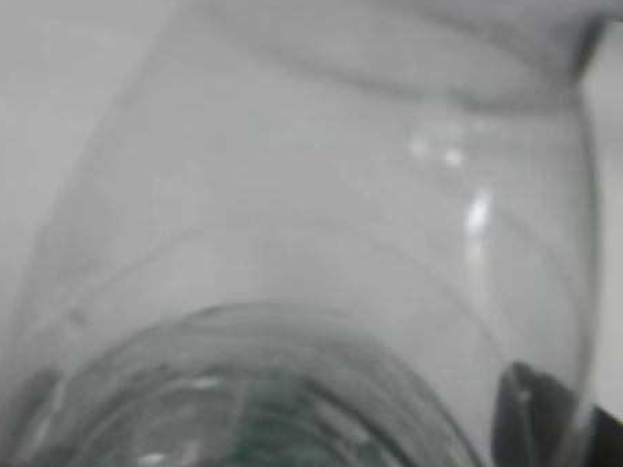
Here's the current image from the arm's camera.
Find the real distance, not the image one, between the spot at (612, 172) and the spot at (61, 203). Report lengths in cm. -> 27.8cm.
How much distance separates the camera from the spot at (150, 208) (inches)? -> 10.6in.
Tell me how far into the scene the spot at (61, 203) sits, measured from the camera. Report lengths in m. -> 0.264m.
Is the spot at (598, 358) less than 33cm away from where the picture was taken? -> Yes.
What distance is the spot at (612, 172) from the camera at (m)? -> 0.369m.
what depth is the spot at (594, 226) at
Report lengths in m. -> 0.323m.
